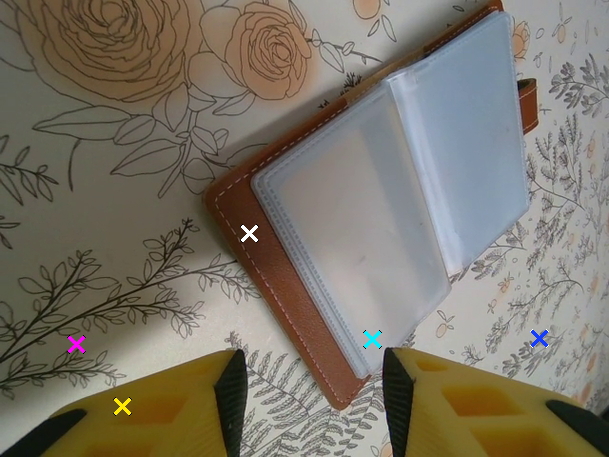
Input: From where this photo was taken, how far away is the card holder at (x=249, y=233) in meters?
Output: 0.108 m
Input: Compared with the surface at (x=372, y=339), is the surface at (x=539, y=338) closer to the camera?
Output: no
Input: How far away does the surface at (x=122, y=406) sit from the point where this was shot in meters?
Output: 0.064 m
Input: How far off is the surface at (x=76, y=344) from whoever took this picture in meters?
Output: 0.093 m
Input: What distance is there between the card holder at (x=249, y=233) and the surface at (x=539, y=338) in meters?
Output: 0.274 m
